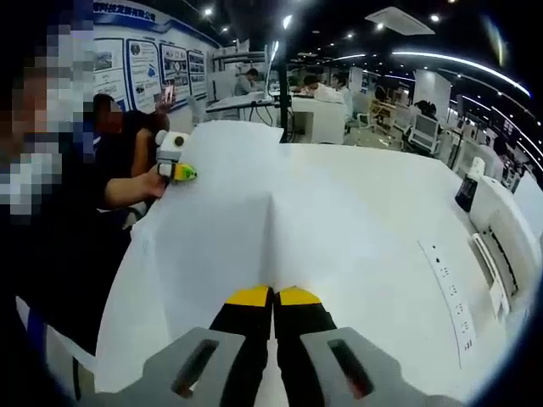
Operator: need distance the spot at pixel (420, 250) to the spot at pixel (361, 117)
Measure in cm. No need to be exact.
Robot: Just about 272 cm.
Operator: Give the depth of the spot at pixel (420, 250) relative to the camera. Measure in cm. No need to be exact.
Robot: 24 cm, roughly.
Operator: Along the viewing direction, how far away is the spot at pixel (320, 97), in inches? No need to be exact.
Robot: That's 67 in.
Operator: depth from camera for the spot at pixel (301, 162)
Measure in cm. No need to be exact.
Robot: Somewhere near 49 cm.
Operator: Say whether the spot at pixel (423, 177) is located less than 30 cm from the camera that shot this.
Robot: no
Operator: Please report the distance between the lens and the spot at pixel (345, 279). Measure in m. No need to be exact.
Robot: Its depth is about 0.22 m.
